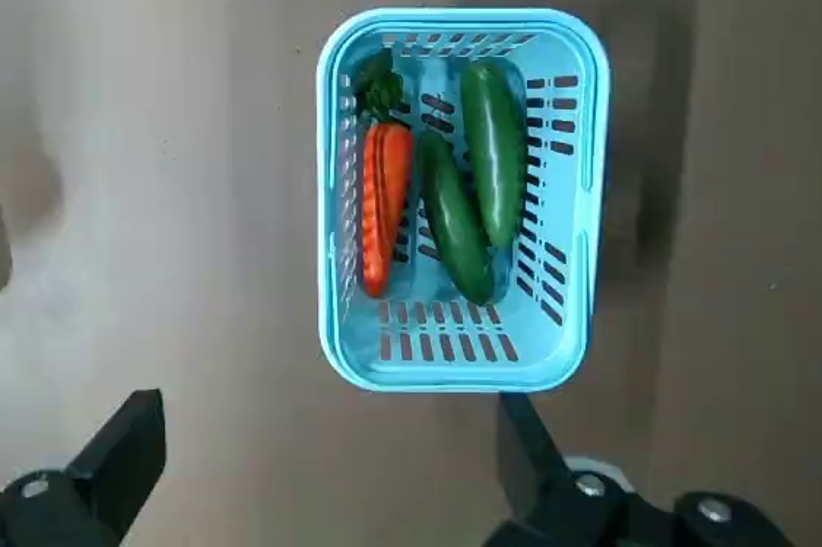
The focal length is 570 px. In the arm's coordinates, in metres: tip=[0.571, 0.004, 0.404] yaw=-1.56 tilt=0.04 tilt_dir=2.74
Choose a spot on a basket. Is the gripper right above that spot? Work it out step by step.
Basket: pixel (451, 358)
Going straight down, the gripper lands at: (364, 198)
Gap right in the image ≈ 0.072 m
Gap up in the image ≈ -0.116 m
Image right, in the arm's axes = (cos(yaw), sin(yaw)) = (cos(-1.56), sin(-1.56)) = (0.011, -1.000)
Image up, in the arm's axes = (-sin(yaw), cos(yaw)) = (1.000, 0.011)
Move = gap right × image right + gap up × image up = 0.072 × (0.011, -1.000) + (-0.116) × (1.000, 0.011) = (-0.115, -0.073) m
Goal = tip + move = (0.571, 0.004) + (-0.115, -0.073) = (0.456, -0.069) m
Distance to move = √((-0.115)² + (-0.073)²) = 0.136 m
Lined up (within 0.02 m)? 0.136 ≥ 0.02, so no
